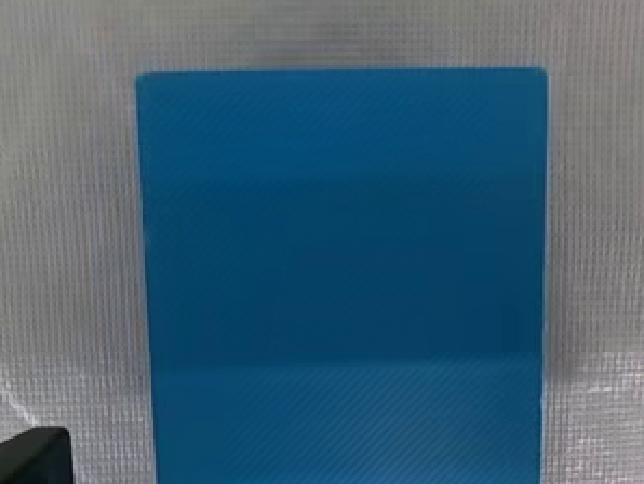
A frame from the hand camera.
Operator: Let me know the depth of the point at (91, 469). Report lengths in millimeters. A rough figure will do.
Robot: 124 mm.
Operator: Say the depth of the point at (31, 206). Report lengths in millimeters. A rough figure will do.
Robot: 121 mm.
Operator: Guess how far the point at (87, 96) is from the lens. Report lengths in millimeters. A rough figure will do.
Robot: 120 mm.
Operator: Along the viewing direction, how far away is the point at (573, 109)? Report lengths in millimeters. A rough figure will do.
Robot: 124 mm.
